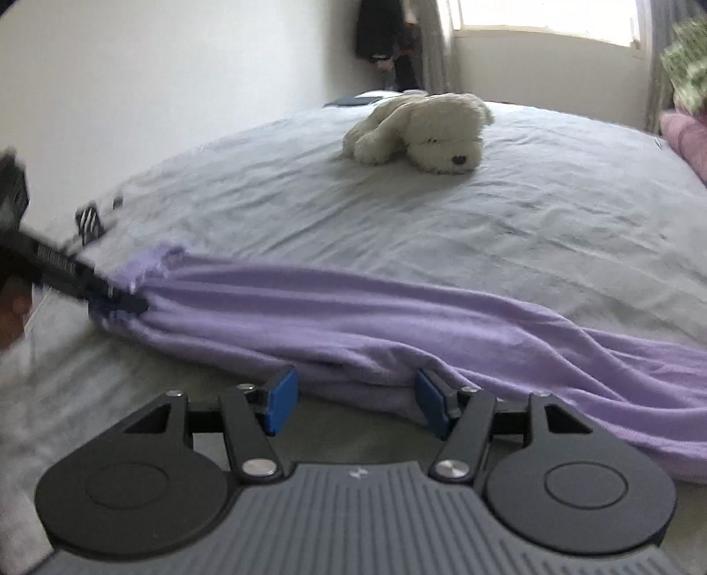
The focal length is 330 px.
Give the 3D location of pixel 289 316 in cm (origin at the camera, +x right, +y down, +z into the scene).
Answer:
(-4.6, 1.6, 22.3)

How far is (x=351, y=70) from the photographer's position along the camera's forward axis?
2062mm

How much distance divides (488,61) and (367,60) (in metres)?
0.92

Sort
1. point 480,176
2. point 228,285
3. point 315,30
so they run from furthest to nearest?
point 315,30 → point 480,176 → point 228,285

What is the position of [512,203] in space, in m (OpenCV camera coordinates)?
(0.179, -0.104, 0.337)

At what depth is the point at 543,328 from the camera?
0.18m

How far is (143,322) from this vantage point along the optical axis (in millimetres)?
233

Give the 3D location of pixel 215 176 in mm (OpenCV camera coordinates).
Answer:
(-298, -250, 622)

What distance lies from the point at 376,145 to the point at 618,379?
0.46 metres

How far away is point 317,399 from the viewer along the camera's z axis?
0.573 feet

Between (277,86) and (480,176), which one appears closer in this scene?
(480,176)

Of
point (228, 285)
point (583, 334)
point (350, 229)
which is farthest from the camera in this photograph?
point (350, 229)

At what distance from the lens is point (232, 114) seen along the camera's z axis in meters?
1.62

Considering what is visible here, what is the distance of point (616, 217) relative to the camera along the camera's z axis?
0.29 m

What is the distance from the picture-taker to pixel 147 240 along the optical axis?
402mm

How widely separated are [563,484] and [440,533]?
0.03 meters

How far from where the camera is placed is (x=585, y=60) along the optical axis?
4.284 feet

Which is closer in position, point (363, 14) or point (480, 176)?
point (480, 176)

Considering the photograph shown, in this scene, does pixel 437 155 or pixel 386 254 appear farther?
pixel 437 155

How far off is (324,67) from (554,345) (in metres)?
2.40

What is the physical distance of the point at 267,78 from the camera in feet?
5.45

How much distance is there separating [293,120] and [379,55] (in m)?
1.38

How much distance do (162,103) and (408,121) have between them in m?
1.55
